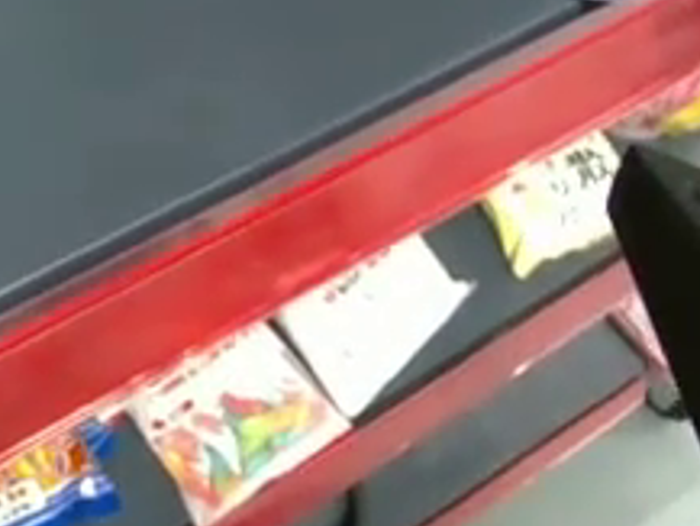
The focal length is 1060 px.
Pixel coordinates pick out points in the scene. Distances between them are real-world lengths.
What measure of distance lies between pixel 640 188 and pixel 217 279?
19.8cm

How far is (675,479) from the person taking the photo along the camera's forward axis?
1389mm

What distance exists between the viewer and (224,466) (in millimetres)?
697

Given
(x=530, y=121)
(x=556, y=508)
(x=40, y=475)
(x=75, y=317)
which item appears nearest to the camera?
(x=75, y=317)

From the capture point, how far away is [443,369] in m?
0.787

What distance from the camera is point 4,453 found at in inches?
11.46

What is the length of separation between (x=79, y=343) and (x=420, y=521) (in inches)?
36.04

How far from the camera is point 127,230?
300 millimetres

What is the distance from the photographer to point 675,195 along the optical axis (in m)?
0.125

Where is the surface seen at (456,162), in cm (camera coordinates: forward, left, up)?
(36.2, -3.3, 3.3)

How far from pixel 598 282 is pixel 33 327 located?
2.119 ft

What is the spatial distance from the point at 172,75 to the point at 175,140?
2.6cm

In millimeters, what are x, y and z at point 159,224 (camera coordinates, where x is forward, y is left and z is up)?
(304, 56, 11)

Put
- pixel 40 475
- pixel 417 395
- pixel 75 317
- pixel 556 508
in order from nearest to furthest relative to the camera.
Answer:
pixel 75 317 < pixel 40 475 < pixel 417 395 < pixel 556 508

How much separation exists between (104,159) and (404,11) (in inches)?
4.69

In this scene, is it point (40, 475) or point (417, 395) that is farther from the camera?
point (417, 395)

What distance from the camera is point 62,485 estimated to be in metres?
0.643

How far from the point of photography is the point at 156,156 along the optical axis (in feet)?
1.035

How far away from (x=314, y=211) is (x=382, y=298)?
444mm

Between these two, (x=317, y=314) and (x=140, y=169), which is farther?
(x=317, y=314)

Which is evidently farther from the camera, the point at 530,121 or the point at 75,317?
the point at 530,121

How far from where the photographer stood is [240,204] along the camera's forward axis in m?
0.309

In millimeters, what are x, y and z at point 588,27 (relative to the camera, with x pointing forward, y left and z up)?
(376, -77, 79)
